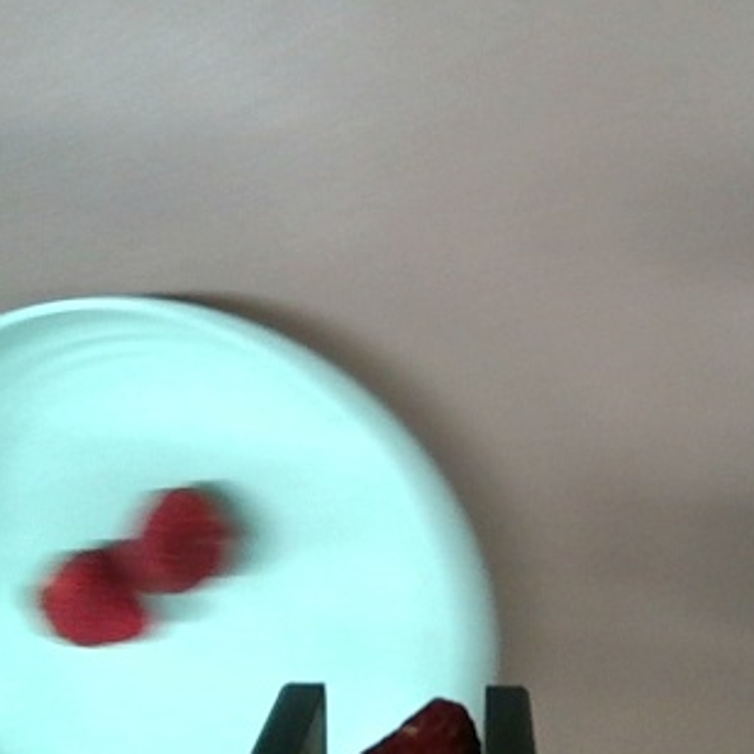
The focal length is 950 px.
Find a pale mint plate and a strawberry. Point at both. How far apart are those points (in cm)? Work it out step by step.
Pale mint plate: pixel (18, 450), depth ≈ 29.2 cm
Strawberry: pixel (93, 608), depth ≈ 28.4 cm
Offset in the image plane ≈ 5.5 cm
Depth offset = 29.2 − 28.4 = 0.8 cm
Straight-line distance = √(offset in the image plane² + depth offset²) = √(5.5² + 0.8²) = 5.6 cm
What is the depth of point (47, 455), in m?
0.292
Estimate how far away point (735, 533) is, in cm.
27.5
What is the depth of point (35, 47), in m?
0.263
